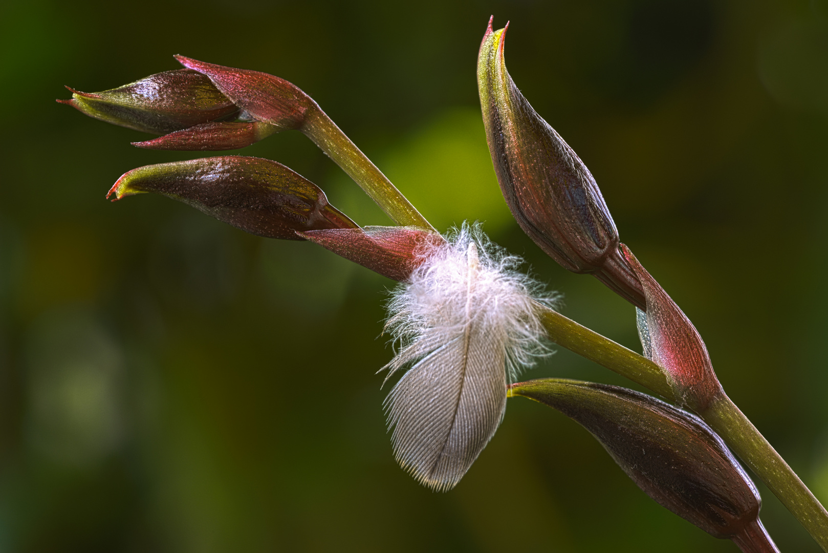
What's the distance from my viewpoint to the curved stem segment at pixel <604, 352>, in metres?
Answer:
0.070 m
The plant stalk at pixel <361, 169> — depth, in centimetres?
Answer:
7.3 cm
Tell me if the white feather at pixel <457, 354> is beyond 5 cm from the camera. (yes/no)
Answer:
Yes
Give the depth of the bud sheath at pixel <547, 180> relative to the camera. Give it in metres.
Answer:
0.069 m
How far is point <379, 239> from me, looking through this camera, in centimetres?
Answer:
7.0 cm
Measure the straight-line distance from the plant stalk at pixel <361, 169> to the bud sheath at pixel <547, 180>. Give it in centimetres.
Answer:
1.5 cm
